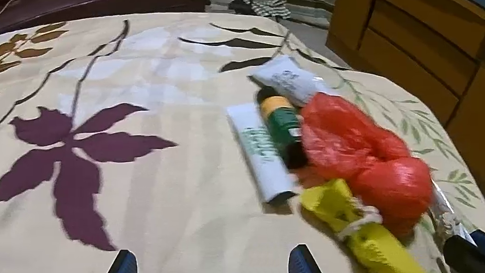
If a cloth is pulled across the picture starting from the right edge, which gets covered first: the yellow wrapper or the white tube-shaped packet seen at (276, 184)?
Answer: The yellow wrapper
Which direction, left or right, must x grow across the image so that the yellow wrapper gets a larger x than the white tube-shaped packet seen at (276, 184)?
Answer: Right
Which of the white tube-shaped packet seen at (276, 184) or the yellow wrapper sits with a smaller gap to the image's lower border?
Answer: The yellow wrapper
